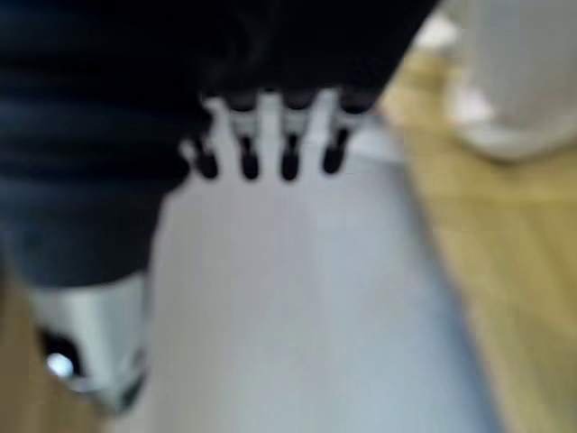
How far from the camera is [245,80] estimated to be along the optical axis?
0.226 feet

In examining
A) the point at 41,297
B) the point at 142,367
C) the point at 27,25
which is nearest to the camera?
the point at 27,25

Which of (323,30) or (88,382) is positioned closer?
(323,30)

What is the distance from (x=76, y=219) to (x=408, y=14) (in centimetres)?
9.4

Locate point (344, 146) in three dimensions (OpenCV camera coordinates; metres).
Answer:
(0.032, -0.038, 0.129)

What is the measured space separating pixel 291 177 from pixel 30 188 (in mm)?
110

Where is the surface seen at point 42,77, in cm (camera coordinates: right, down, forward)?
(-3.9, -2.6, 4.8)

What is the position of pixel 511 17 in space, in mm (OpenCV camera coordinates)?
(167, -150, 197)

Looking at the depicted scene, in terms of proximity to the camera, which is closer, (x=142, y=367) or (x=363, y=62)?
(x=363, y=62)

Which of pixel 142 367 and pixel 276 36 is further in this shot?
pixel 142 367

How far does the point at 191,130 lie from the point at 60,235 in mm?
46

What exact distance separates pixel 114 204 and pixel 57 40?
1.46 inches

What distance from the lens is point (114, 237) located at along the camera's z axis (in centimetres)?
8.0

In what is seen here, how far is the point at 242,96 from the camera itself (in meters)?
0.10

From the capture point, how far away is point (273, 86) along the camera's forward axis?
73 millimetres

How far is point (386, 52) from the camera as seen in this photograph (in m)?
0.07

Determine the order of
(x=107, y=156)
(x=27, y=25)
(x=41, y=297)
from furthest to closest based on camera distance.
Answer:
(x=41, y=297) > (x=107, y=156) > (x=27, y=25)

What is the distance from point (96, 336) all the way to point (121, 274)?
30mm

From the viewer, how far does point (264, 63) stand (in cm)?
6.6

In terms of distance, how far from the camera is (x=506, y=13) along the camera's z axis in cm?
19.7

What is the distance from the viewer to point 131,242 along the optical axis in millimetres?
84

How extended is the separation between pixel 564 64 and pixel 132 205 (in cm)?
29.3

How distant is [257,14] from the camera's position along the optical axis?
0.188 ft
